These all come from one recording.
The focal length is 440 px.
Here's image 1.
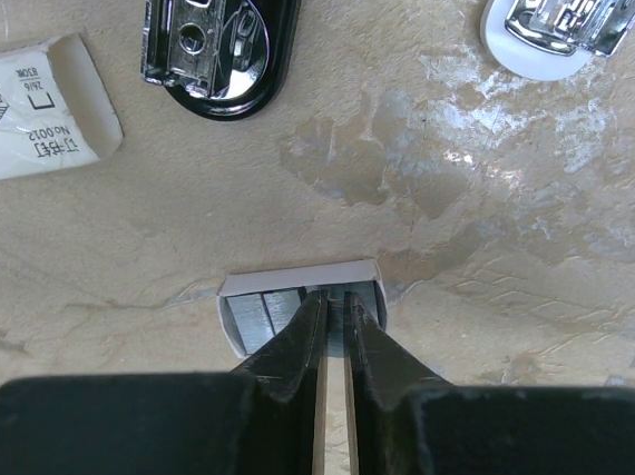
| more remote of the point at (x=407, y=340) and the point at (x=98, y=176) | The point at (x=407, y=340) |
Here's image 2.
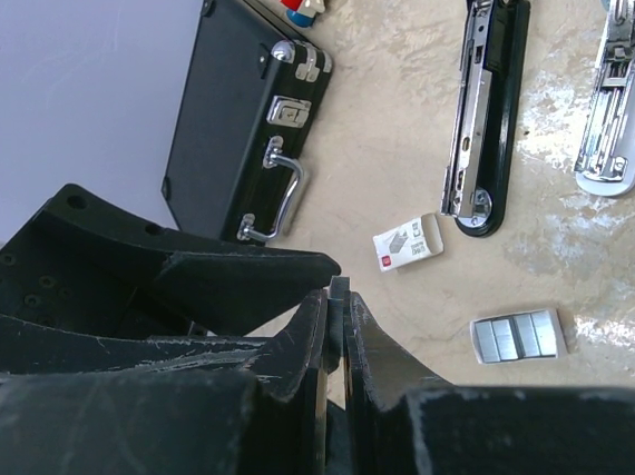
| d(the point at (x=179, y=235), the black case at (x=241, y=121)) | 280 millimeters |
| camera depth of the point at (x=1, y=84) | 553 millimeters |
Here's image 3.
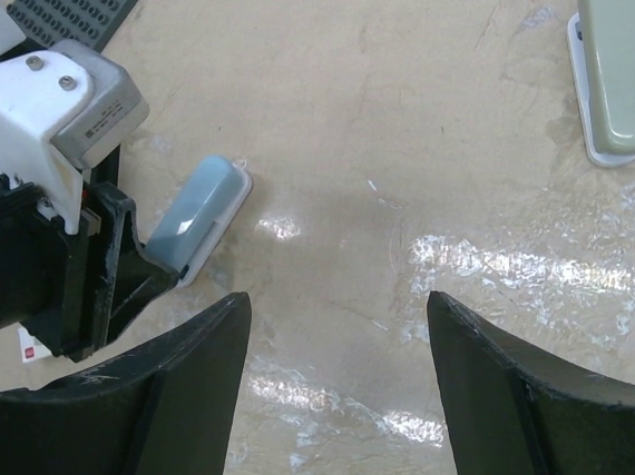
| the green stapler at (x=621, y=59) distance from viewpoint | 231 millimeters |
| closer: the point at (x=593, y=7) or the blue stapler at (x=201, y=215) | The point at (x=593, y=7) |
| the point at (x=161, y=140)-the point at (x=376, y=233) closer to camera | The point at (x=376, y=233) |
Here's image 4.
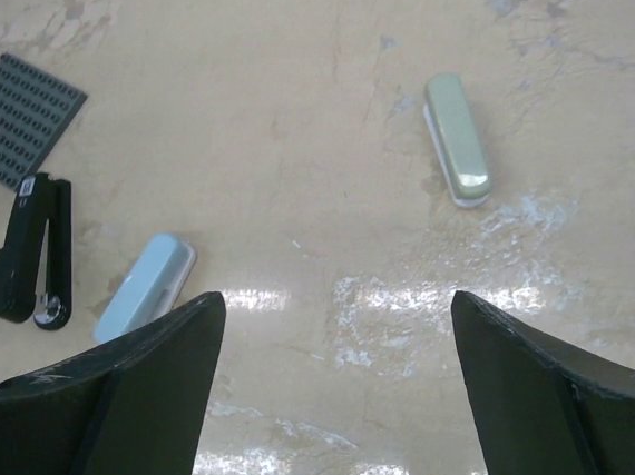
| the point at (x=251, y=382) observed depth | 368 millimeters |
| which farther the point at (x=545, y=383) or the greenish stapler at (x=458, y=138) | The greenish stapler at (x=458, y=138) |
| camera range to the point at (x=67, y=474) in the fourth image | 67 millimeters |
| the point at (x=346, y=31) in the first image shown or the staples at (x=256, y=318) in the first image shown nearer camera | The point at (x=346, y=31) in the first image shown |
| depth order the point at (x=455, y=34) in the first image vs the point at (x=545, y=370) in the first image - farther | The point at (x=545, y=370) in the first image |
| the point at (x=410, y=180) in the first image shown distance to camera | 138 millimeters |
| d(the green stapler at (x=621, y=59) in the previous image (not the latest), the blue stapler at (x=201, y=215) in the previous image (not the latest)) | 273 millimeters |
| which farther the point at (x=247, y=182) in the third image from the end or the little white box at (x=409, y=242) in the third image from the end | The point at (x=247, y=182) in the third image from the end |
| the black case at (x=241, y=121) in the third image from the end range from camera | 445 millimeters |
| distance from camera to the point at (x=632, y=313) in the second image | 225 millimeters |
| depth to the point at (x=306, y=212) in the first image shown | 147 millimeters |
